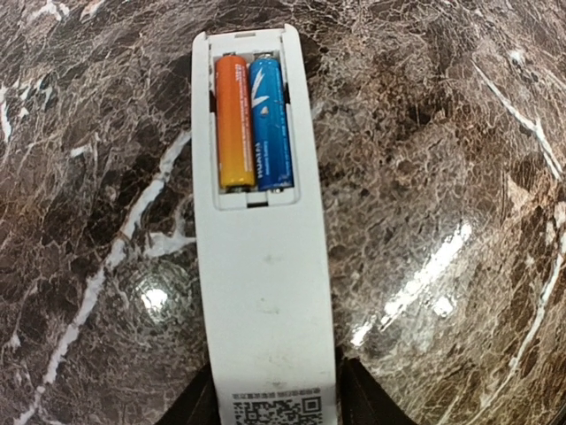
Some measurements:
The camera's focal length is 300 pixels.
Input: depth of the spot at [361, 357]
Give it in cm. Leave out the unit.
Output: 10
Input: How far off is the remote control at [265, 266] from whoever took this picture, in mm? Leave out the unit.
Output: 81
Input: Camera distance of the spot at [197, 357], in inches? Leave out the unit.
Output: 4
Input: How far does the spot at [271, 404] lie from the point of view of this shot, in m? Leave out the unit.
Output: 0.08
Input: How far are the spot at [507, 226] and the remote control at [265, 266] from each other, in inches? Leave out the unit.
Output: 4
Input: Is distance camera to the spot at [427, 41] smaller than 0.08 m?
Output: no
